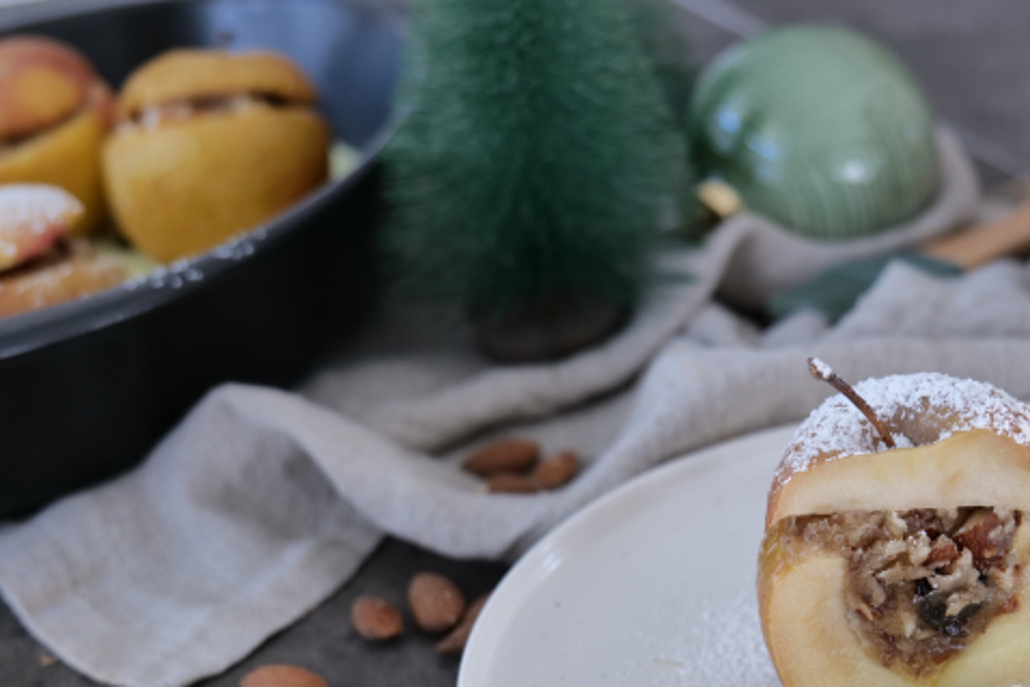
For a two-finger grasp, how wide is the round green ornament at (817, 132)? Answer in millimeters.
Somewhere near 76 mm.
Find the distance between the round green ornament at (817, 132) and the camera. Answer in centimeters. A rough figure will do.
Depth: 61 cm.
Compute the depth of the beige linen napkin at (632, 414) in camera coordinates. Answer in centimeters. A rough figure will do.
About 53 cm from the camera.
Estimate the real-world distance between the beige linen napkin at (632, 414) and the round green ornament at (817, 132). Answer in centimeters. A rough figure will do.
Best guess: 12 cm.
